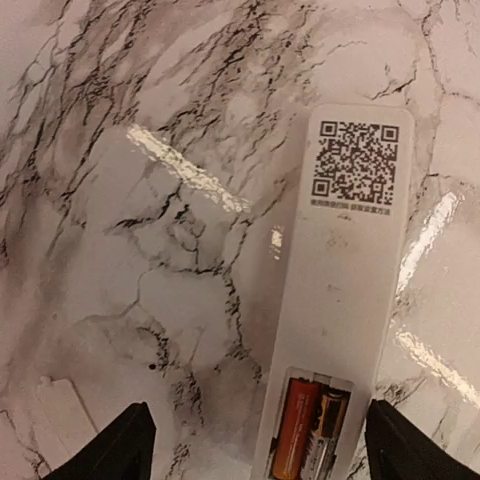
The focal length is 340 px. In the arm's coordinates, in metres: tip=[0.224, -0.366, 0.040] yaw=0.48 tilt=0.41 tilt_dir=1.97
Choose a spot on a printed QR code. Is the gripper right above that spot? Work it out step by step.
Printed QR code: pixel (354, 170)
Where the gripper would land: (256, 382)
Gap right in the picture ≈ 0.033 m
Gap up in the picture ≈ 0.076 m
Picture right, in the arm's axes = (cos(yaw), sin(yaw)) = (cos(0.48), sin(0.48)) = (0.887, 0.462)
Picture up, in the arm's axes = (-sin(yaw), cos(yaw)) = (-0.462, 0.887)
Move = gap right · picture right + gap up · picture up = 0.033 · (0.887, 0.462) + 0.076 · (-0.462, 0.887) = (-0.006, 0.083) m
New position = tip + move = (0.224, -0.366) + (-0.006, 0.083) = (0.218, -0.283) m
Distance to move = √((-0.006)² + 0.083²) = 0.083 m
Lined up (within 0.02 m)? 0.083 ≥ 0.02, so no
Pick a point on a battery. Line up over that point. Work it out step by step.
Battery: pixel (303, 394)
Where the gripper would land: (256, 382)
Gap right in the picture ≈ 0.016 m
Gap up in the picture ≈ 0.002 m
Picture right, in the arm's axes = (cos(yaw), sin(yaw)) = (cos(0.48), sin(0.48)) = (0.887, 0.462)
Picture up, in the arm's axes = (-sin(yaw), cos(yaw)) = (-0.462, 0.887)
Move = gap right · picture right + gap up · picture up = 0.016 · (0.887, 0.462) + 0.002 · (-0.462, 0.887) = (0.013, 0.009) m
New position = tip + move = (0.224, -0.366) + (0.013, 0.009) = (0.237, -0.357) m
Distance to move = √(0.013² + 0.009²) = 0.016 m
Already lined up (within 0.02 m)? 0.016 < 0.02, so yes
